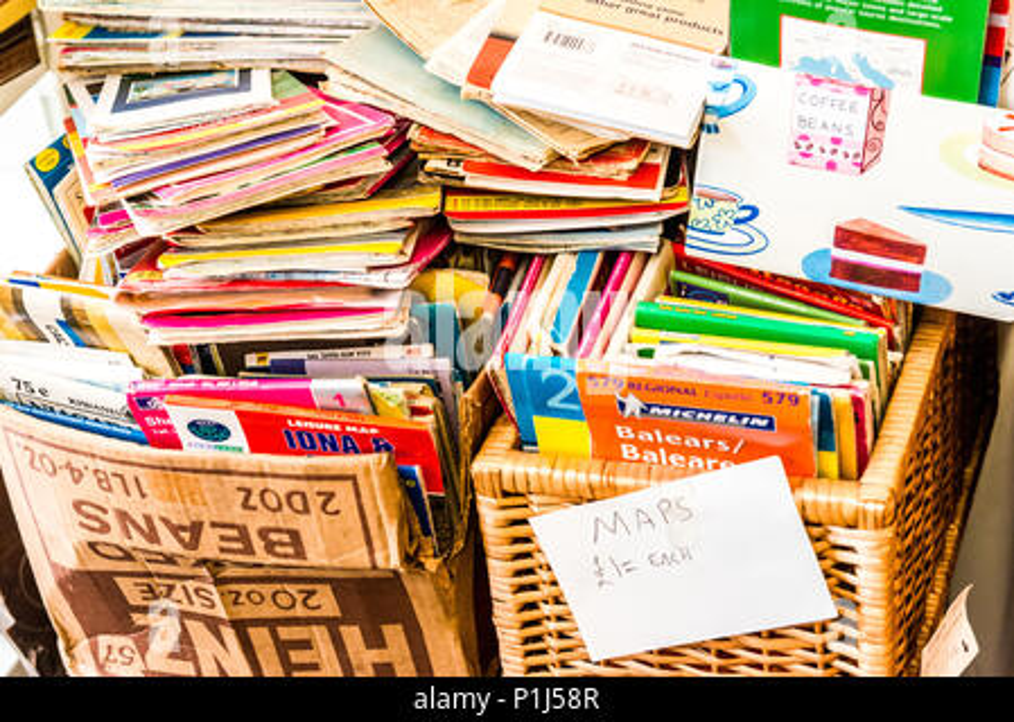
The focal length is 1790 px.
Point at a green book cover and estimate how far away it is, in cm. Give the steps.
Position in the image: (764, 328)
Endpoints: (635, 310), (886, 348)
Apparent span = sqrt((886 - 635)^2 + (348 - 310)^2) = 254 px
Actual span ≈ 19.2 cm
Distance from the camera = focal length * actual span / apparent span = 1790 * 19.2 / 254 = 135.3 cm
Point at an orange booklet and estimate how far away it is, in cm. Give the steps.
Position in the image: (694, 418)
Endpoints: (581, 404), (811, 434)
Apparent span = sqrt((811 - 581)^2 + (434 - 404)^2) = 232 px
Actual span ≈ 17.0 cm
Distance from the camera = focal length * actual span / apparent span = 1790 * 17.0 / 232 = 131.2 cm
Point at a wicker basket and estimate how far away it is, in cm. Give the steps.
Position in the image: (841, 522)
Endpoints: (493, 603), (972, 481)
Apparent span = sqrt((972 - 493)^2 + (603 - 481)^2) = 494 px
Actual span ≈ 38.1 cm
Distance from the camera = focal length * actual span / apparent span = 1790 * 38.1 / 494 = 138.1 cm
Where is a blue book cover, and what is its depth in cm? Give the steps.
Position in the image: (574, 298)
Endpoints: (556, 344), (592, 251)
Apparent span = sqrt((592 - 556)^2 + (344 - 251)^2) = 100 px
Actual span ≈ 7.9 cm
Distance from the camera = focal length * actual span / apparent span = 1790 * 7.9 / 100 = 141.4 cm
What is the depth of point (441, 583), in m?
1.453
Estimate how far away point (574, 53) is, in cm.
138.9
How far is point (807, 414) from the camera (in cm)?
127.5
